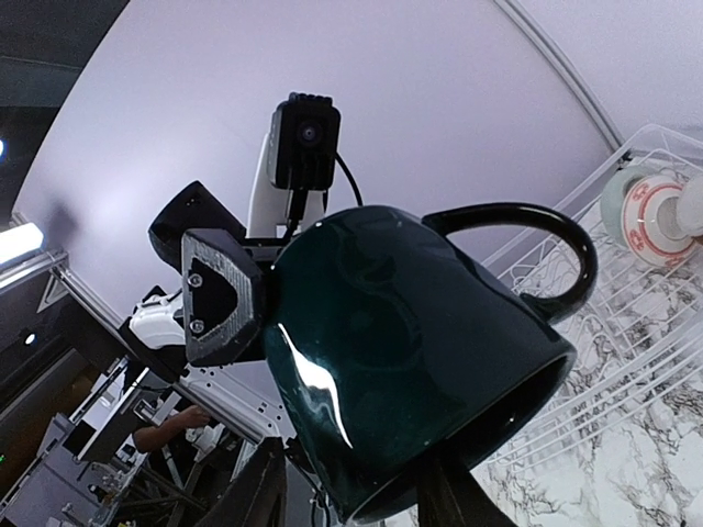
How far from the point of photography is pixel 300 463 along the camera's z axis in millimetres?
550

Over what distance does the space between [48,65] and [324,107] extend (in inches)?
106.78

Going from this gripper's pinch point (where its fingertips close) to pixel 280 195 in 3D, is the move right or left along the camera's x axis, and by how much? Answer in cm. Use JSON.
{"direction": "left", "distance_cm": 3.8}

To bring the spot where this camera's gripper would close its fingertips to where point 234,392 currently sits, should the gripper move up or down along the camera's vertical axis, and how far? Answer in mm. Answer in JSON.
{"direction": "down", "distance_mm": 150}

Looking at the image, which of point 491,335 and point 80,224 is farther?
point 80,224

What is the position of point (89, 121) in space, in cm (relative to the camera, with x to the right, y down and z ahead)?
(-52.4, -28.8, 62.7)

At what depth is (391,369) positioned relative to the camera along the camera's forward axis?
0.283 ft

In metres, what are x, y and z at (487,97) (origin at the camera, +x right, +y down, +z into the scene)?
(0.262, -0.297, 0.612)

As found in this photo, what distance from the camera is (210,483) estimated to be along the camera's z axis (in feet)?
10.465

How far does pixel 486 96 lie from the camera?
61.2 centimetres

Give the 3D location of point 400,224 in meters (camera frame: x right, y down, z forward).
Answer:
(0.018, -0.011, 0.120)

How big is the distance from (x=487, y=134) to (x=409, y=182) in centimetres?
17.3

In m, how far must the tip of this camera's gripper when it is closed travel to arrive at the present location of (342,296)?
0.042

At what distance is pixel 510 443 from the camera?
1.308 feet

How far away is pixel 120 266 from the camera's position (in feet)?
2.361

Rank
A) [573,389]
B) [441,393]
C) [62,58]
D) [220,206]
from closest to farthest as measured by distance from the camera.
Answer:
[441,393]
[220,206]
[573,389]
[62,58]

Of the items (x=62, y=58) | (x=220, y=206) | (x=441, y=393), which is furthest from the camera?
(x=62, y=58)

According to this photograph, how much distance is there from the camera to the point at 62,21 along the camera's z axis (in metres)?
1.539

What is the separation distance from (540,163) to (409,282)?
68.0 cm

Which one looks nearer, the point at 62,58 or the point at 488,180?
the point at 488,180

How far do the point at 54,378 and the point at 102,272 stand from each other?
4583 mm

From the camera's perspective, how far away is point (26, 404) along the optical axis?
3106 millimetres

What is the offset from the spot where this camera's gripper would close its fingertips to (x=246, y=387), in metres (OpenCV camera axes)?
(-0.151, 0.144, 0.457)

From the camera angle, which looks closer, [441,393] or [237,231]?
[441,393]

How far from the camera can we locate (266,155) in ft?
0.672

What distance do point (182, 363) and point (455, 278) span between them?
0.506m

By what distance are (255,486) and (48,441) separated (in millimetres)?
3913
